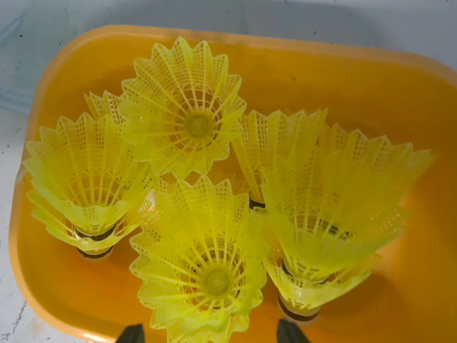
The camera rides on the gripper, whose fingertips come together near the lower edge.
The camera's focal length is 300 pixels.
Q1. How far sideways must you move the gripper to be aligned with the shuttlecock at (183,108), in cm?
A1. left 1.2

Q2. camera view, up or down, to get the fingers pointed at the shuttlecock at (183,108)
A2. up

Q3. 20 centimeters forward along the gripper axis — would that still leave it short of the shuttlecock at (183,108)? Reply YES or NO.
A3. NO

